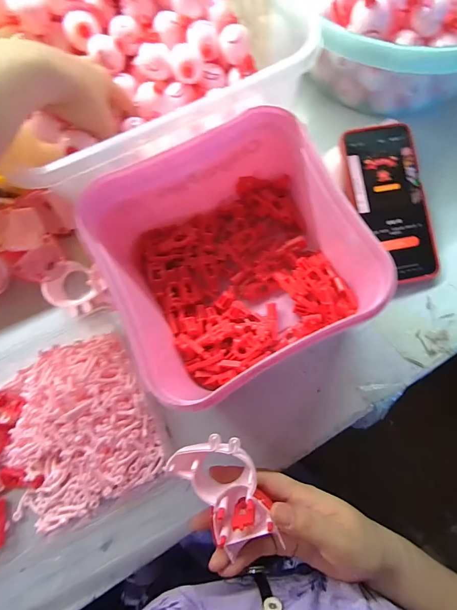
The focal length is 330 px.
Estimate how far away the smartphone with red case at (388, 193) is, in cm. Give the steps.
Opposite edges: (370, 125), (404, 283)
Real size ≈ 16.5 cm
Size in pixels = √((404 − 370)² + (283 − 125)²) = 162 px
Distance from the camera = focal length × real size ÷ size in pixels = 330 × 16.5 ÷ 162 = 33.6 cm
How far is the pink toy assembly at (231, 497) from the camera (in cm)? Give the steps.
Opposite edges: (211, 435), (283, 547)
Real size ≈ 10.0 cm
Size in pixels = √((283 − 211)² + (547 − 435)²) = 133 px
Distance from the camera = focal length × real size ÷ size in pixels = 330 × 10.0 ÷ 133 = 24.8 cm
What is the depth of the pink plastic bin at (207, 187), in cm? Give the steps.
Opposite edges: (137, 367), (382, 244)
Real size ≈ 24.7 cm
Size in pixels = √((382 − 137)² + (367 − 244)²) = 274 px
Distance from the camera = focal length × real size ÷ size in pixels = 330 × 24.7 ÷ 274 = 29.7 cm
